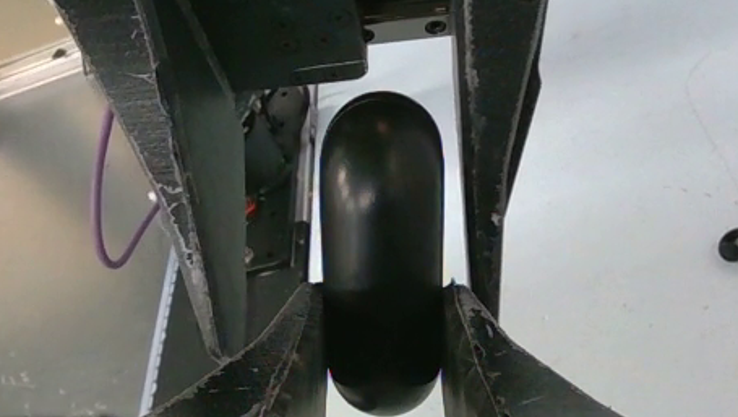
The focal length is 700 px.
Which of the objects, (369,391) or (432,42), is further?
(432,42)

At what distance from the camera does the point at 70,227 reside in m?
0.684

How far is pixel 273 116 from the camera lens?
63.9 cm

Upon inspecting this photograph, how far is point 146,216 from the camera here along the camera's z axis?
25.54 inches

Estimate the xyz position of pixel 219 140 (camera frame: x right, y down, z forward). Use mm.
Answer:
(-36, -17, 172)

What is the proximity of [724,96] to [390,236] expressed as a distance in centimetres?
45.0

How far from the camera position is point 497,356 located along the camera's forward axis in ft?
0.326

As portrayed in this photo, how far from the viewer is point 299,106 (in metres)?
0.640

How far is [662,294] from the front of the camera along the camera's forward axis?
42.5 cm

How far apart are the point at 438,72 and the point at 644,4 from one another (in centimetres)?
17.9

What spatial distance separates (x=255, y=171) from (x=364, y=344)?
463 millimetres

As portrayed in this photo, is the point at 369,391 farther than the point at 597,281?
No

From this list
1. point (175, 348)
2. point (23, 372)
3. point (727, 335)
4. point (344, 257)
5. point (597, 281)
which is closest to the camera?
point (344, 257)

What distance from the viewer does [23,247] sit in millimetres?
694

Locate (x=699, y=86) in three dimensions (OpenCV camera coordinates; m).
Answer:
(0.242, -0.089, 0.503)

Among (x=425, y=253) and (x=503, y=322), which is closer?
(x=425, y=253)

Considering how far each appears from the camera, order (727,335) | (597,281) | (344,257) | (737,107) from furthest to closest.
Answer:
(737,107)
(597,281)
(727,335)
(344,257)

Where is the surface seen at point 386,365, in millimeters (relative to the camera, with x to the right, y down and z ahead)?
(3, 30, 132)

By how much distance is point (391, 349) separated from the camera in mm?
132

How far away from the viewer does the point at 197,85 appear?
160mm

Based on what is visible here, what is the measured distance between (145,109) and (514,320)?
1.160ft

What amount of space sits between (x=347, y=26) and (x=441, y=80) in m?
0.440

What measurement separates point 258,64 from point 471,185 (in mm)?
76
